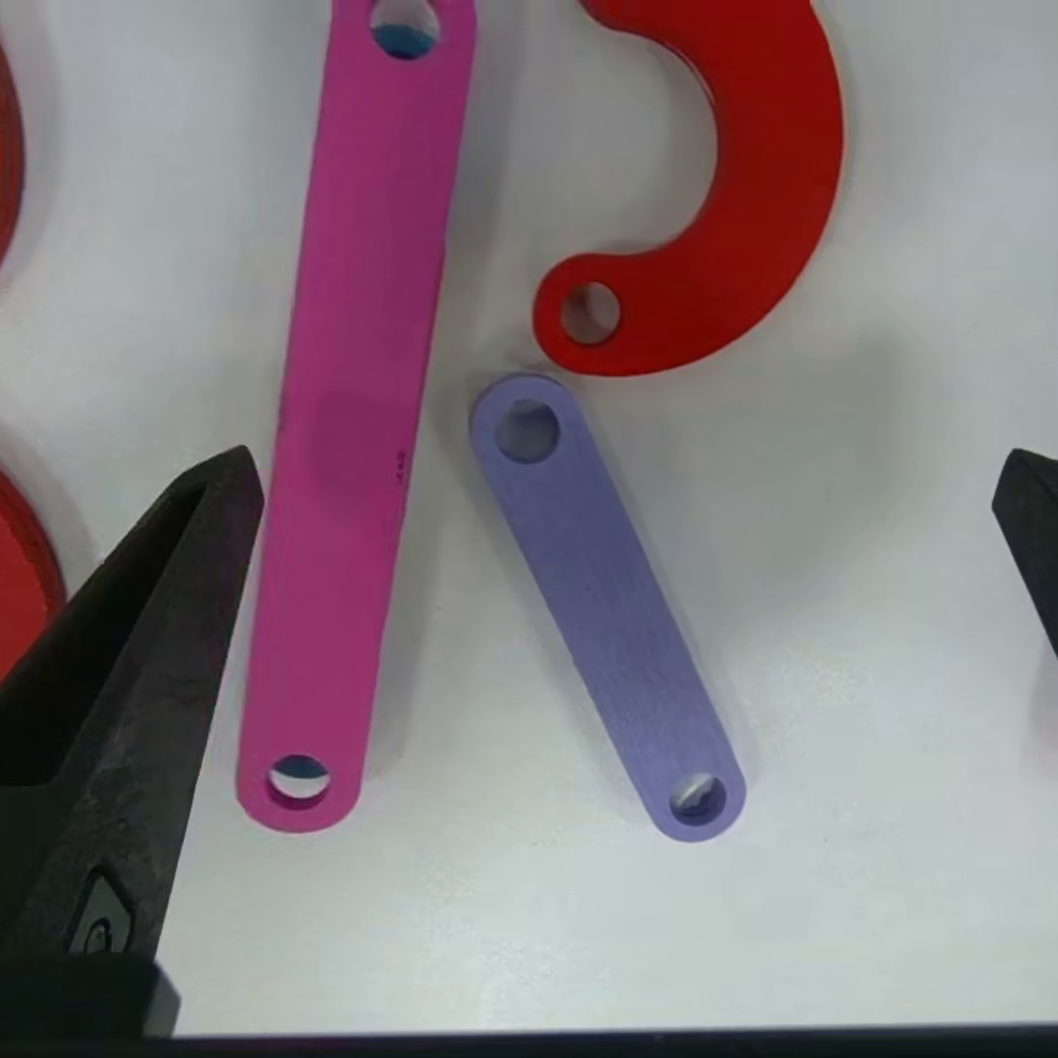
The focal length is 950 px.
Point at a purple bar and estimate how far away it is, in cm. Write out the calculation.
Location: (604, 603)
Opposite edges: (559, 630), (657, 584)
Size in the image = √((657 - 559)² + (630 - 584)²) = 108 px
Physical size ≈ 1.8 cm
Distance = focal length · physical size / size in the image = 950 · 1.8 / 108 = 15.8 cm
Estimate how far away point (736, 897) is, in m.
0.177
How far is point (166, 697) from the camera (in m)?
0.090
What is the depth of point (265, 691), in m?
0.145
